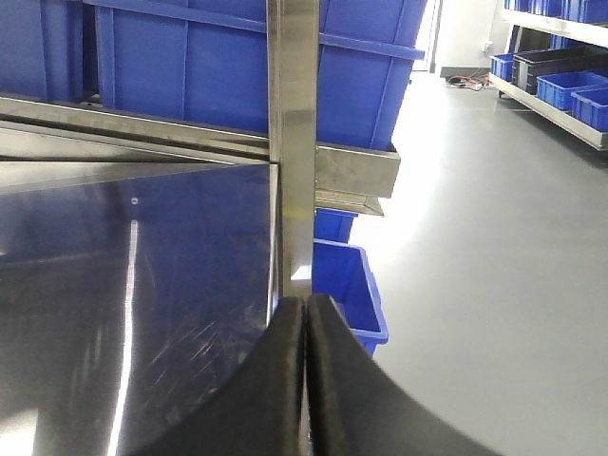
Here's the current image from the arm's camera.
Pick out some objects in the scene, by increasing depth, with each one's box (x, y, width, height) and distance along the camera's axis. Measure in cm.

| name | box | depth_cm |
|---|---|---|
| white metal shelf | [0, 94, 400, 104] | 63.9 |
| blue plastic bin | [0, 0, 83, 102] | 66.3 |
| blue plastic bin | [86, 0, 340, 150] | 67.3 |
| blue plastic bin | [313, 240, 76, 114] | 125.3 |
| blue plastic bin | [314, 208, 44, 34] | 129.1 |
| white metal shelf | [490, 75, 118, 76] | 279.6 |
| blue plastic bin | [572, 88, 36, 44] | 288.5 |

